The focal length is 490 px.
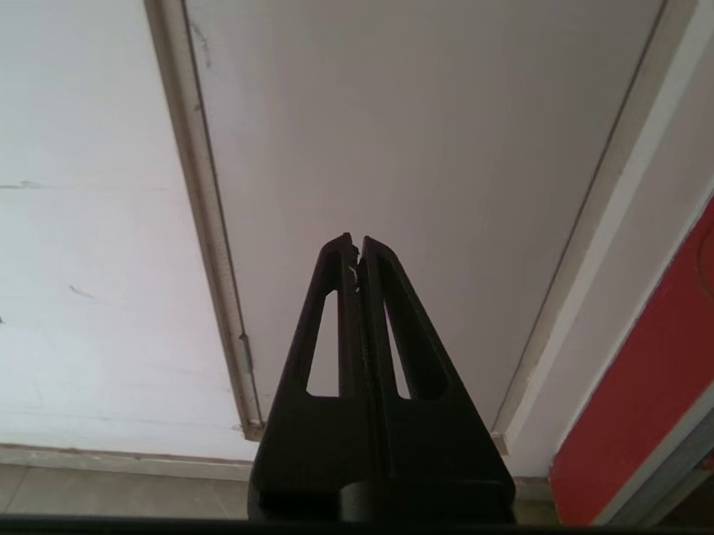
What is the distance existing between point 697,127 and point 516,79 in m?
0.204

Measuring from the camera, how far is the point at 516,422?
0.977m

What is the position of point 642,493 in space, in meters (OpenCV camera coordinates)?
(0.417, 0.334, 0.740)

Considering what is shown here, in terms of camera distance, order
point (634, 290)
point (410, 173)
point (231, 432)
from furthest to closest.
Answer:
point (231, 432), point (634, 290), point (410, 173)

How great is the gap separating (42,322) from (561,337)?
87.9 centimetres

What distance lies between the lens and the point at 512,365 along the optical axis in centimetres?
89.5

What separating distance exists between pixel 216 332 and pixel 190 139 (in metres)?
0.339

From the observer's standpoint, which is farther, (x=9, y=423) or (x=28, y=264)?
(x=9, y=423)

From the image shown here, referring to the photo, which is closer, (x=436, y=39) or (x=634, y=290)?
(x=436, y=39)

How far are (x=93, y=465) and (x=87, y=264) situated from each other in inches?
25.75

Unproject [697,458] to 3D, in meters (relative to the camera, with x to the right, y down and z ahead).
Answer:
(0.445, 0.252, 0.669)

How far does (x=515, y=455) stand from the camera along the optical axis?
1.031 meters

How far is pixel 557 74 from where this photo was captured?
567mm

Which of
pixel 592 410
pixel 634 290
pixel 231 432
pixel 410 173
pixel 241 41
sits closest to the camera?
pixel 241 41

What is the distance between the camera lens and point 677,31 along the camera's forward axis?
21.21 inches

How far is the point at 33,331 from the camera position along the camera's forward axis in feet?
2.653

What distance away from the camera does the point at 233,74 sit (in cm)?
56.3

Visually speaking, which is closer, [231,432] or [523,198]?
[523,198]

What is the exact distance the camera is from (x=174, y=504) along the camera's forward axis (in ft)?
3.512

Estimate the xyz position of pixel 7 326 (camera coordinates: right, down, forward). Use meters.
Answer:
(-0.624, 0.105, 0.801)

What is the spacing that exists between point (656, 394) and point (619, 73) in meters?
0.433

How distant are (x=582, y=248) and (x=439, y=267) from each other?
20.1cm

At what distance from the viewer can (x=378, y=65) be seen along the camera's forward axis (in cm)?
55.7
